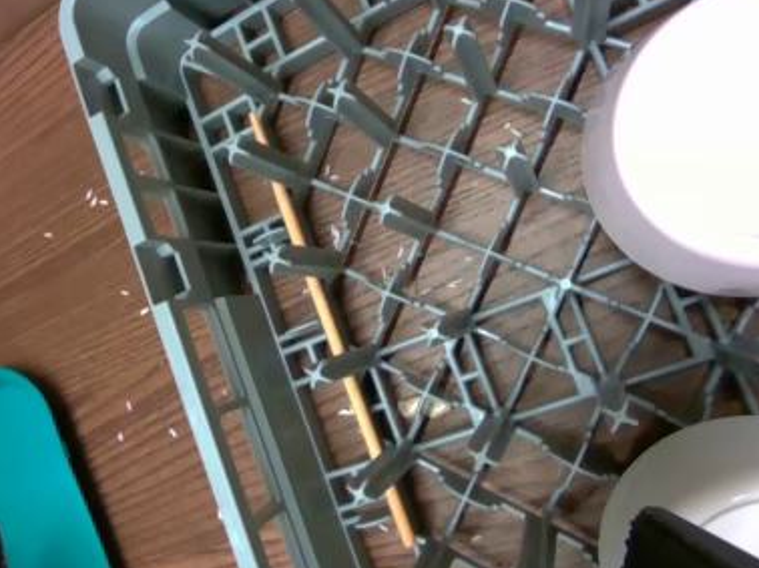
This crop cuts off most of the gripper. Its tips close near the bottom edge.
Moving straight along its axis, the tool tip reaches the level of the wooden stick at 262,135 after 28.4 cm.
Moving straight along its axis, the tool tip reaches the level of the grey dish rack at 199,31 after 32.2 cm.
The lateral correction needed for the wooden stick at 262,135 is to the left.
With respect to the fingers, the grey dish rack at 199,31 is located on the left.
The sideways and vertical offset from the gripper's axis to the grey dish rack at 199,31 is 6.5 cm left and 5.9 cm up.
